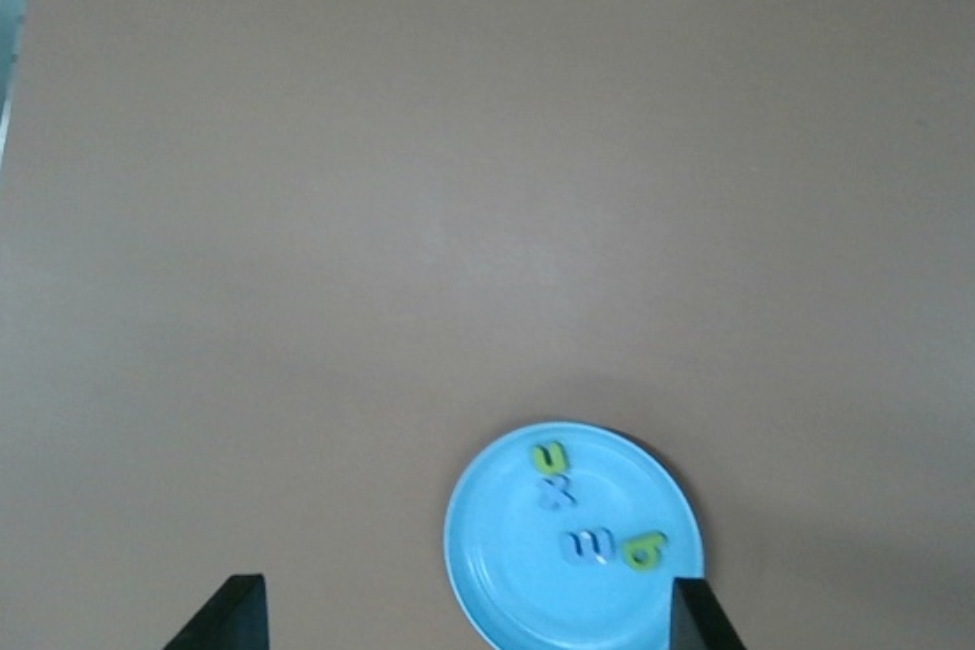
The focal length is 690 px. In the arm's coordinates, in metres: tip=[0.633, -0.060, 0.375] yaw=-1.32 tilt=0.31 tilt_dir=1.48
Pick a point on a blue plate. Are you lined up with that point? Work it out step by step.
Blue plate: pixel (570, 533)
Going straight down, the gripper lands at: (638, 445)
Offset right in the image ≈ -0.057 m
Offset up in the image ≈ -0.072 m
Image right, in the arm's axes = (cos(yaw), sin(yaw)) = (cos(-1.32), sin(-1.32)) = (0.248, -0.969)
Image up, in the arm's axes = (-sin(yaw), cos(yaw)) = (0.969, 0.248)
Move = offset right × image right + offset up × image up = -0.057 × (0.248, -0.969) + (-0.072) × (0.969, 0.248) = (-0.084, 0.037) m
Goal = tip + move = (0.633, -0.060) + (-0.084, 0.037) = (0.549, -0.023) m
Distance to move = √((-0.084)² + 0.037²) = 0.092 m
Lined up (within 0.02 m)? 0.092 ≥ 0.02, so no
